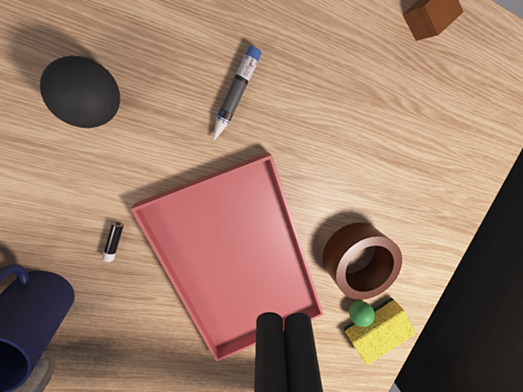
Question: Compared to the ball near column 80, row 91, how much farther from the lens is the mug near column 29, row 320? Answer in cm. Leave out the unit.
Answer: 4.4

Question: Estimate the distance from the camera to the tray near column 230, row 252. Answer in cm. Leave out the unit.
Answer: 40.6

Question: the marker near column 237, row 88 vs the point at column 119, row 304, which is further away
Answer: point at column 119, row 304

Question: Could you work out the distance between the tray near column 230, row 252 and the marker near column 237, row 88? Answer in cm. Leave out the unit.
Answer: 21.7

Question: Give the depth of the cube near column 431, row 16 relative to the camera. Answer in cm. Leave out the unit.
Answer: 32.5

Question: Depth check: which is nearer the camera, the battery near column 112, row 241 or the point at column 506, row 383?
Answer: battery near column 112, row 241

